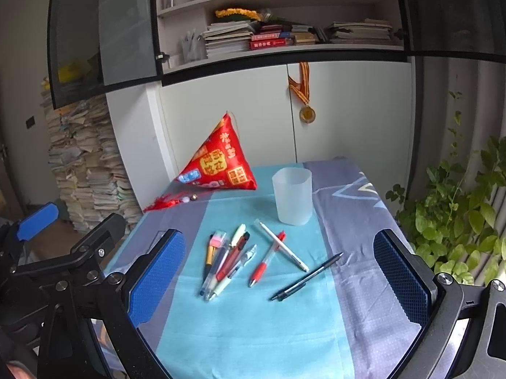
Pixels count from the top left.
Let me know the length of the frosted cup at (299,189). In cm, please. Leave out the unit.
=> 12
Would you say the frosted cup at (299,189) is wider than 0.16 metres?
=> No.
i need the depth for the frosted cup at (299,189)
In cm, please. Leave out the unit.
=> 40
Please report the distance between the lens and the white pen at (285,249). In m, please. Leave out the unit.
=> 0.36
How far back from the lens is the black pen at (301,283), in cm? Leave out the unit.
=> 30
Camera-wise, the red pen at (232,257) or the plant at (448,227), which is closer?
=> red pen
